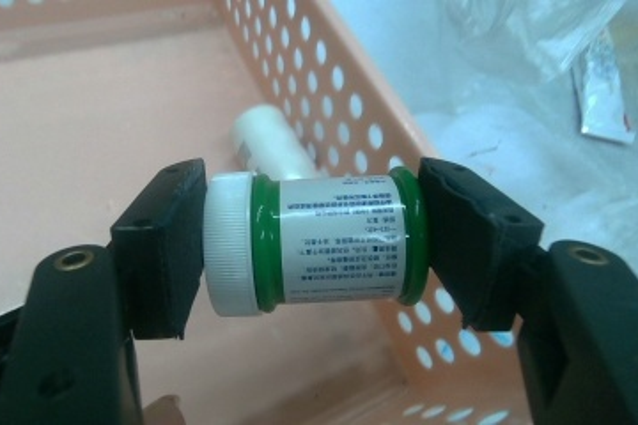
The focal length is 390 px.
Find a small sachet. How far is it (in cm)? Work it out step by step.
Location: (601, 98)
Edges: (578, 96), (621, 85)
Size in pixels = sqrt((621 - 578)^2 + (96 - 85)^2) = 44 px
Physical size ≈ 3.0 cm
Depth = focal length * physical size / size in pixels = 390 * 3.0 / 44 = 26.6 cm
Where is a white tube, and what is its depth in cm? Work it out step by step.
Location: (272, 144)
Edges: (243, 167), (294, 134)
Size in pixels = sqrt((294 - 243)^2 + (167 - 134)^2) = 61 px
Physical size ≈ 2.9 cm
Depth = focal length * physical size / size in pixels = 390 * 2.9 / 61 = 18.5 cm
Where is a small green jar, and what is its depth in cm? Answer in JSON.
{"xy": [334, 241], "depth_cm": 8.9}
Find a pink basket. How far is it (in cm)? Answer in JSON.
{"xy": [50, 149], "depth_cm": 19.5}
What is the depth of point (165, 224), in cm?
7.2
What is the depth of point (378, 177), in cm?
10.1
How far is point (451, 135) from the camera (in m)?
0.24
